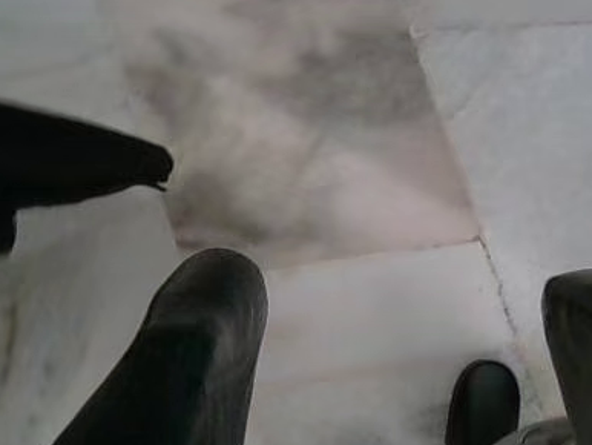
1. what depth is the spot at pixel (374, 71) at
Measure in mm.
Around 680mm.
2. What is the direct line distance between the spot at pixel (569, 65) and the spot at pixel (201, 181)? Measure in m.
Around 0.418m.
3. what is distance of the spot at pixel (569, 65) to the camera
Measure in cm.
Around 64.9cm.
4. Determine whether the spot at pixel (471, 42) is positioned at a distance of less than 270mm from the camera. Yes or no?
No.
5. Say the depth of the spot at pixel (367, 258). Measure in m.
Around 0.656m.
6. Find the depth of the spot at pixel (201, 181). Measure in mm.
Around 700mm.
